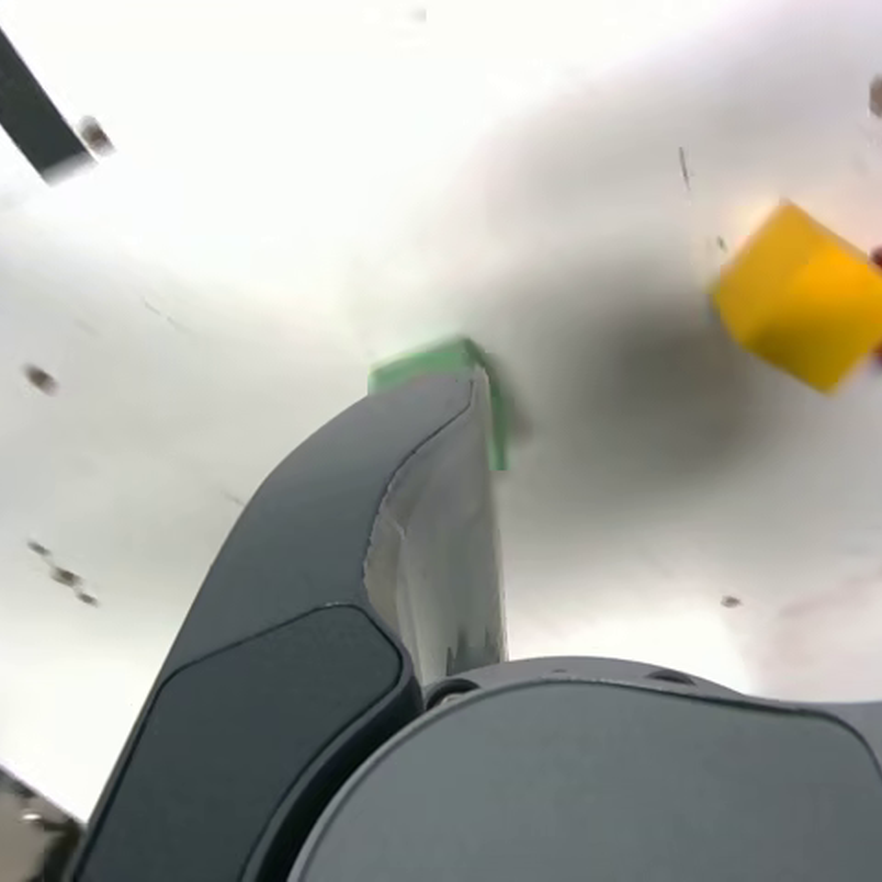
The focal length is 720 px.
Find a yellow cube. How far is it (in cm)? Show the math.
Pixel: (802, 298)
Edges: (744, 248), (867, 356)
Span in the image = sqrt((867 - 744)**2 + (356 - 248)**2) = 164 px
Physical span ~ 5.4 cm
Depth = focal length * physical span / span in the image = 720 * 5.4 / 164 = 23.7 cm
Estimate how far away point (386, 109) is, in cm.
22.4
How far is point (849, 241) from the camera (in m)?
0.250
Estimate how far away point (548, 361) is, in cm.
27.9
